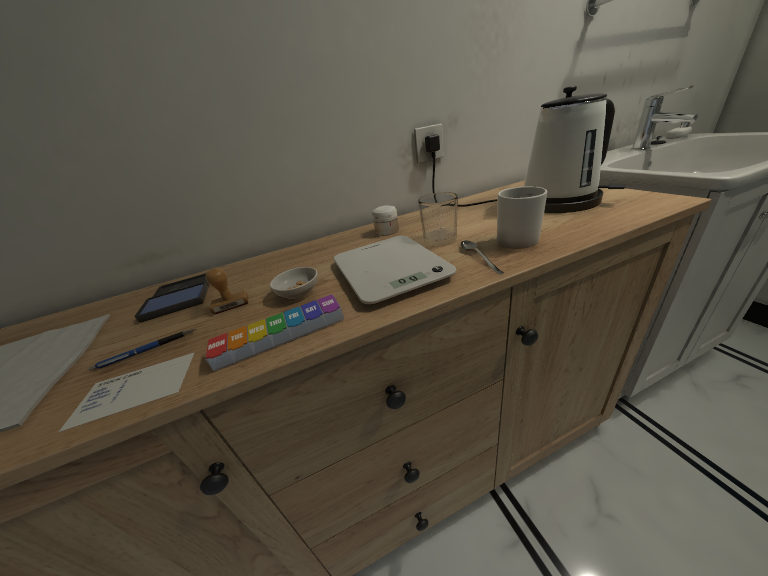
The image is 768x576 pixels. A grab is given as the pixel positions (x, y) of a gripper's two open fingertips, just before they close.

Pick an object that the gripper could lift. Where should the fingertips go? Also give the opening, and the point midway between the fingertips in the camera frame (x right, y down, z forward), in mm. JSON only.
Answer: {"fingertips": [[275, 305], [325, 286]], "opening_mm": 90, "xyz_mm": [-145, 13, 488]}

